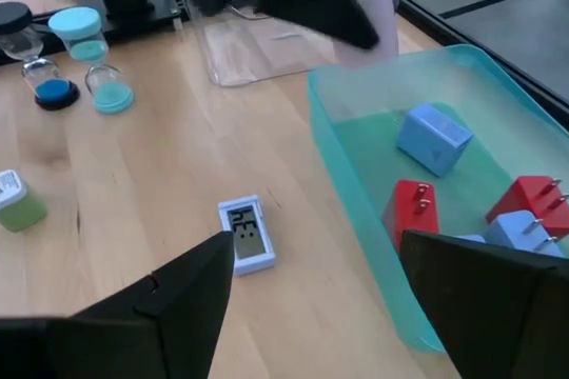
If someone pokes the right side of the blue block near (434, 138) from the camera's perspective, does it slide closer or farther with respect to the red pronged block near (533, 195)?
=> farther
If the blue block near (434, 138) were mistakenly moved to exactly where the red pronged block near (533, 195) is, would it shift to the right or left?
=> right
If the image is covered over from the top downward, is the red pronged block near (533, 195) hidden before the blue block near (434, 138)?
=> no
